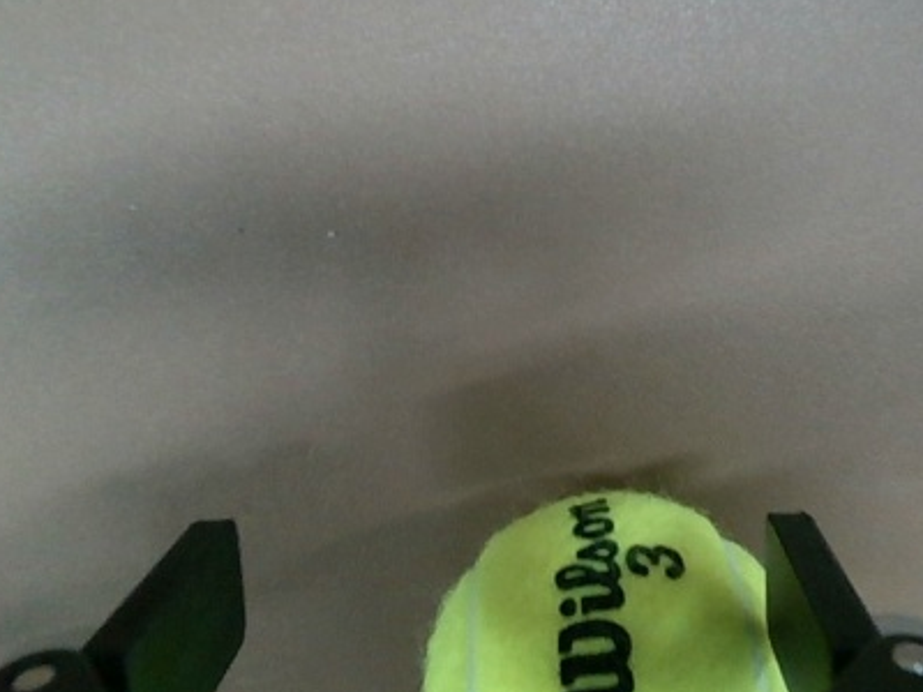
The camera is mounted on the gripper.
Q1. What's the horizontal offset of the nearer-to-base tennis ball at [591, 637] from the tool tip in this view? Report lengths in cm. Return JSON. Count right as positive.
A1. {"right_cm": 1.5}

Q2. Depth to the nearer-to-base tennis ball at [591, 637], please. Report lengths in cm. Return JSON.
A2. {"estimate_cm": 13.1}

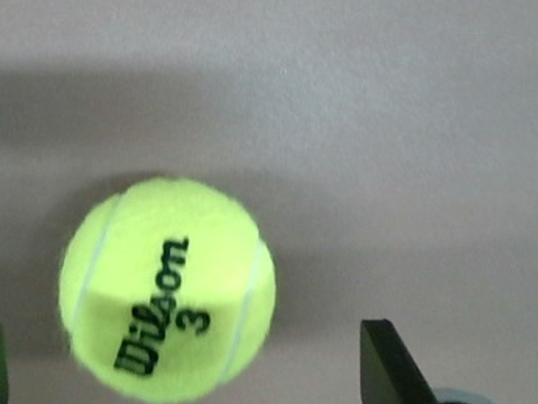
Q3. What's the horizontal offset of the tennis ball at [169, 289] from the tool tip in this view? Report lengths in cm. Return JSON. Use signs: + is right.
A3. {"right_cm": -0.4}

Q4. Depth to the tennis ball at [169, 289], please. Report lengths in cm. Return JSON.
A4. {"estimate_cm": 16.2}

